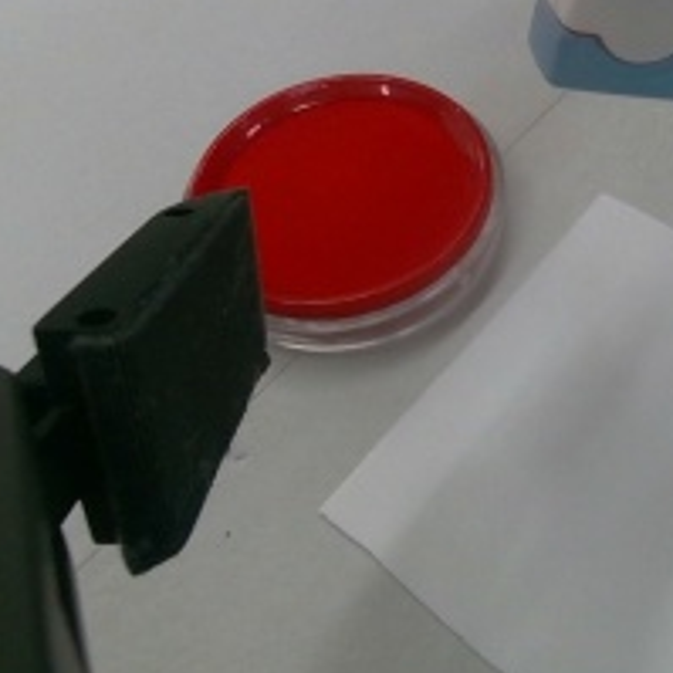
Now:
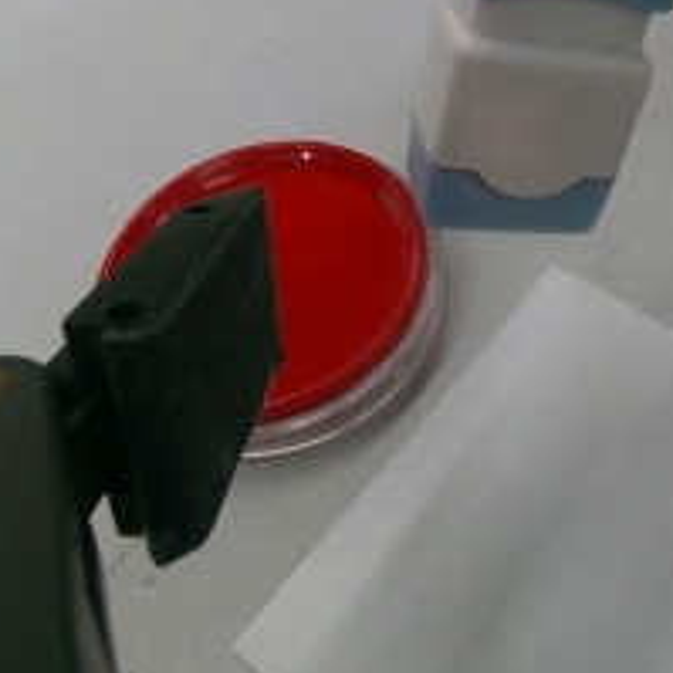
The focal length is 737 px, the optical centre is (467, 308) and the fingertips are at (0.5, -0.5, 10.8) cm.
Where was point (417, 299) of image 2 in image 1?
[483, 215]
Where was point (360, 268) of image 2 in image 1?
[428, 186]
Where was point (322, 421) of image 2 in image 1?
[398, 317]
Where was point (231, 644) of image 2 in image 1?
[318, 507]
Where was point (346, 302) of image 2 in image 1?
[417, 215]
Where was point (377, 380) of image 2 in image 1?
[447, 283]
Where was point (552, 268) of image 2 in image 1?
[602, 196]
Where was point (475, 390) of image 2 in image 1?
[530, 301]
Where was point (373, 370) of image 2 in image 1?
[444, 273]
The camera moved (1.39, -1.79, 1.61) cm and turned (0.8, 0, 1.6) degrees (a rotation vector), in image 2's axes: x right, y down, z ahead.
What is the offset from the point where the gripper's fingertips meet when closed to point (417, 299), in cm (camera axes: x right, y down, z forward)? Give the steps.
Match in image 1: (483, 215)
Lens distortion: small
Without the rotation = (483, 215) rotated by (-0.8, 0, -1.6) degrees = (481, 225)
Disparity in y = 225 - 299 = -74 px
Pixels from centre = 225 - 308 = -83 px
Depth = (focal length × move down - pixels from centre × move ahead) / disparity = (737 × (-1.79) - (-83) × 1.61) / (-74) = (-1319.23 - (-133.63)) / (-74) = -1185.6 / (-74) = 16.0 cm
Right of the camera = (x - centre x) × depth / focal length = (417 - 467) × 16.0 / 737 = -1.1 cm
Down from the camera = (y - centre y) × depth / focal length = (299 - 308) × 16.0 / 737 = -0.2 cm
Offset = (right, down, depth) - fingertips = (-1.1, -0.2, 16.0) - (0.5, -0.5, 10.8) = (-1.6, 0.3, 5.2) cm
Between the fingers? no
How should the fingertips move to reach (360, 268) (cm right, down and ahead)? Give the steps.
Match in image 1: (428, 186)
Lens distortion: small
Without the rotation = (428, 186) rotated by (-0.8, 0, -1.6) degrees = (425, 198)
Disparity in y = 198 - 268 = -70 px
Pixels from centre = 198 - 308 = -110 px
Depth = (focal length × move down - pixels from centre × move ahead) / disparity = (737 × (-1.79) - (-110) × 1.61) / (-70) = (-1319.23 - (-177.1)) / (-70) = -1142.13 / (-70) = 16.3 cm
Right of the camera = (x - centre x) × depth / focal length = (360 - 467) × 16.3 / 737 = -2.4 cm
Down from the camera = (y - centre y) × depth / focal length = (268 - 308) × 16.3 / 737 = -0.9 cm
Offset = (right, down, depth) - fingertips = (-2.4, -0.9, 16.3) - (0.5, -0.5, 10.8) = (-2.9, -0.4, 5.5) cm
Between the fingers? no
